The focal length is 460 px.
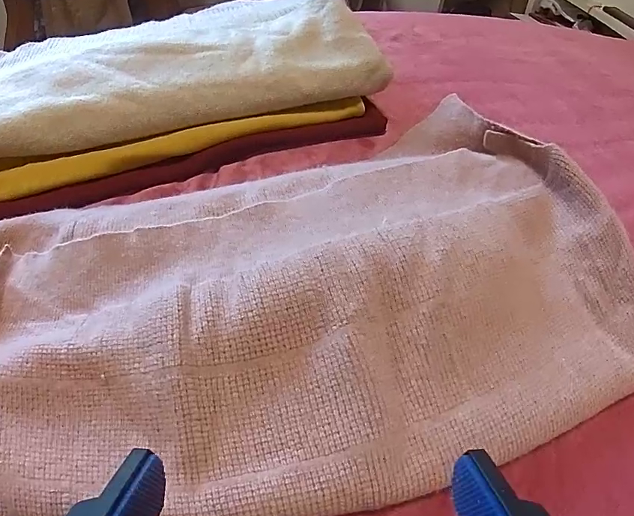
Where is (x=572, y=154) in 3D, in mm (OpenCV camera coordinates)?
(287, -127, 459)

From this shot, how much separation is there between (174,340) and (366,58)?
0.973ft

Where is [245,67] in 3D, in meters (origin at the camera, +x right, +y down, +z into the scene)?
(-0.060, -0.165, 0.370)

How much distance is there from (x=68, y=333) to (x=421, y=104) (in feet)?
1.348

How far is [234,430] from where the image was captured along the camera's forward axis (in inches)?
8.10

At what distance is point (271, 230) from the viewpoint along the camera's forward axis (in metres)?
0.275

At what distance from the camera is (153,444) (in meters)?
0.198

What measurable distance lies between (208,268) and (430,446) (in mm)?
153

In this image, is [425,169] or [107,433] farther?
[425,169]

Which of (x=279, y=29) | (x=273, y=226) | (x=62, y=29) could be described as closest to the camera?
(x=273, y=226)

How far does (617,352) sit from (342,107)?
0.299 metres

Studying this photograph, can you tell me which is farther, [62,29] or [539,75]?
[62,29]

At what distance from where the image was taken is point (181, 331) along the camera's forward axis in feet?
0.718

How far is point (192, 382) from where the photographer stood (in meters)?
0.208

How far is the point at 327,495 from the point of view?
0.624 ft

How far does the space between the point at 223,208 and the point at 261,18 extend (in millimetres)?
256

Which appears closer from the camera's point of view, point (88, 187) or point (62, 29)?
point (88, 187)

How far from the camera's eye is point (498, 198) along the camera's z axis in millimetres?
306

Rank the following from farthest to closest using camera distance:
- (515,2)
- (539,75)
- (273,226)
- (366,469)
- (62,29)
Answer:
1. (515,2)
2. (62,29)
3. (539,75)
4. (273,226)
5. (366,469)

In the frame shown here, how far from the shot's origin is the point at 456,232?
27.0cm

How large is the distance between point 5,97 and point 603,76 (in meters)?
0.888

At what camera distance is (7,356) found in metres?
0.210

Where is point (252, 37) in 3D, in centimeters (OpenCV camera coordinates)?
(-5.7, -20.6, 39.3)
